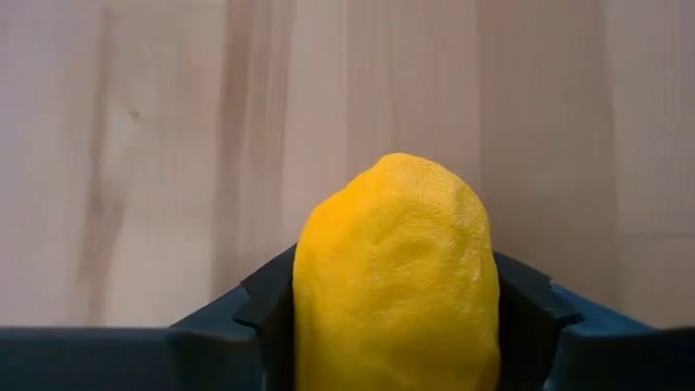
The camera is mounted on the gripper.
farther from lens, the lemon near (396, 277) or the spot at (506, 232) = The spot at (506, 232)
point-to-point distance the lemon near (396, 277)–the spot at (301, 329) = 24mm
depth at the spot at (644, 130) = 122mm
distance camera to the spot at (331, 325) = 72mm
the spot at (301, 329) depth (from camera) = 76mm
the spot at (598, 188) camera distance = 120mm
